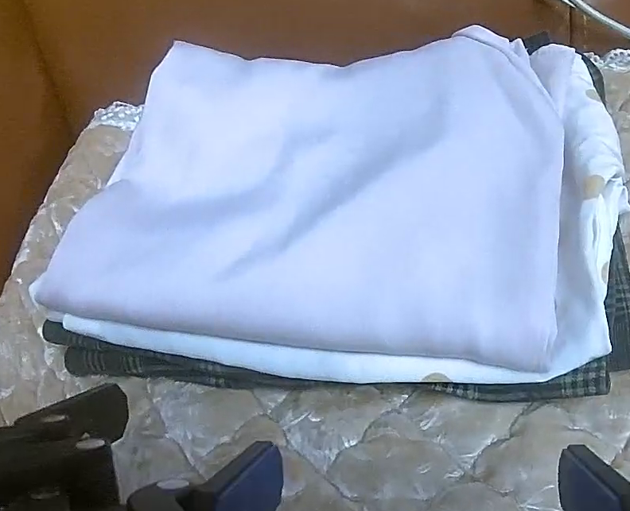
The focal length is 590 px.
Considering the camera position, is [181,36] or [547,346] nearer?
[547,346]

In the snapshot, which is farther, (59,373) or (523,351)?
(59,373)

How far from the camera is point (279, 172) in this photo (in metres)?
0.296

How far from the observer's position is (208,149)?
0.322 m

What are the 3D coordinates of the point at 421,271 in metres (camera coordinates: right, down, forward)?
(0.042, 0.006, 0.233)

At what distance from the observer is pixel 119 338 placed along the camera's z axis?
27.2 cm

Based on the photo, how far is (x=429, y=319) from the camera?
22.3cm

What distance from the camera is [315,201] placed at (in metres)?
0.269

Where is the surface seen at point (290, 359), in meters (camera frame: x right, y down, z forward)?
(-0.010, 0.043, 0.247)

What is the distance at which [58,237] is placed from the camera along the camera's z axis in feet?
1.280

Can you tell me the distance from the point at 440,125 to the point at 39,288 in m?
0.213

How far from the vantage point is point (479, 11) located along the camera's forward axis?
0.389 m

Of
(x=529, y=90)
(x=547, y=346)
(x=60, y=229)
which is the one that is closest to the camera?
(x=547, y=346)

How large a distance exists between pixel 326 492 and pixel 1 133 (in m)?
0.368

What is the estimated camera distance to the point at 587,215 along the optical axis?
225 mm

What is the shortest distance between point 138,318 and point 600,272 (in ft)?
0.653

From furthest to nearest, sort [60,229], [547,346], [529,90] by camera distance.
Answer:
[60,229] > [529,90] > [547,346]

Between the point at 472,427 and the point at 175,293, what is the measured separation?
13.9 centimetres

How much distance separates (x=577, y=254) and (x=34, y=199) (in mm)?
384

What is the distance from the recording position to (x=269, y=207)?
276mm

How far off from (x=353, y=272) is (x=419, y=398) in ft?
0.206

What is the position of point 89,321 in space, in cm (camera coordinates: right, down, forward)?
(-11.1, 2.9, 27.5)

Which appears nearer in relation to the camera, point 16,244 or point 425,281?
point 425,281
